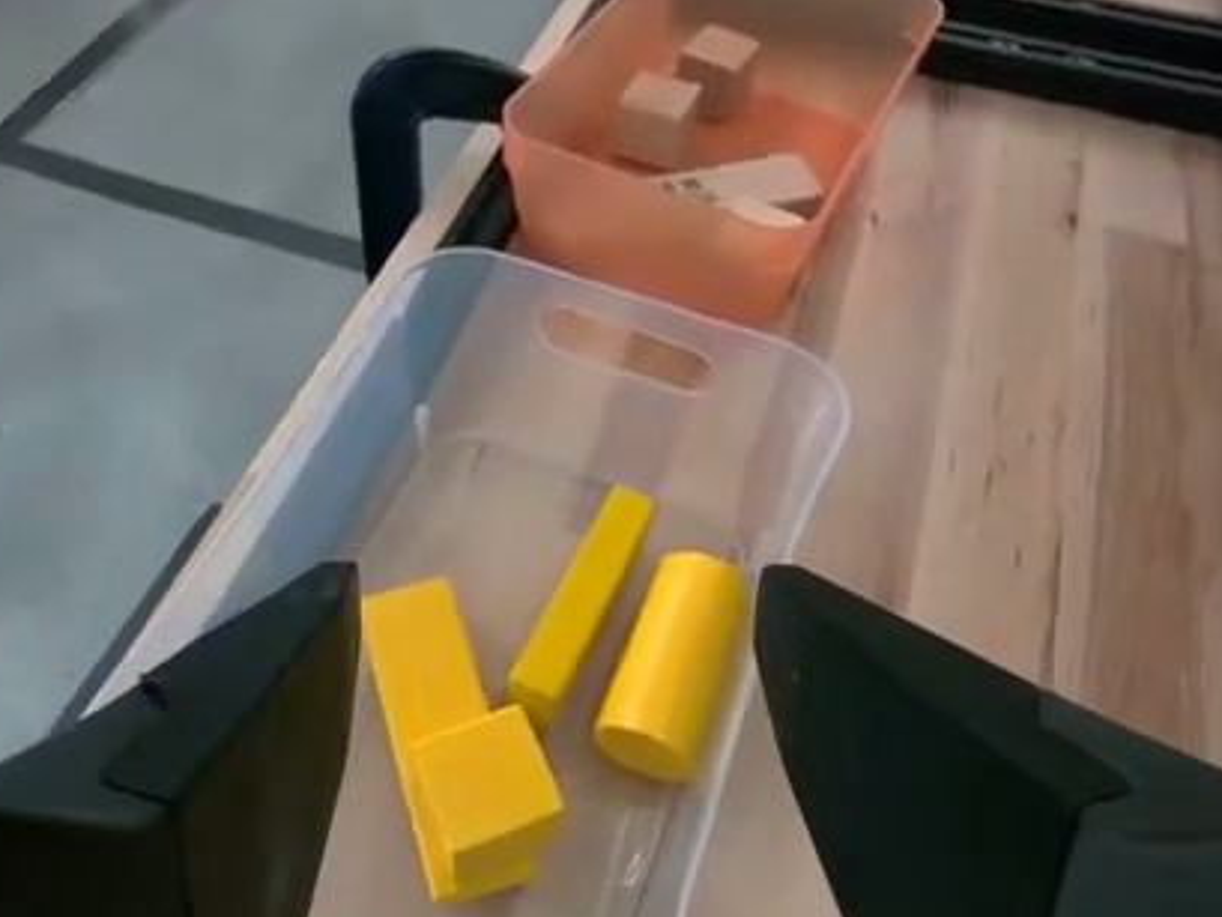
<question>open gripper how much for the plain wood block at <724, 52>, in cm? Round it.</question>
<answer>4 centimetres</answer>
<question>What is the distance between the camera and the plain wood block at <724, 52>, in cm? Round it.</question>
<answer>46 centimetres</answer>
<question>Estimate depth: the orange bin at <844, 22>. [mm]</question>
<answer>451 millimetres</answer>
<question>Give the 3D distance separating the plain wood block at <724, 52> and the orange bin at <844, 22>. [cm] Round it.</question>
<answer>6 centimetres</answer>
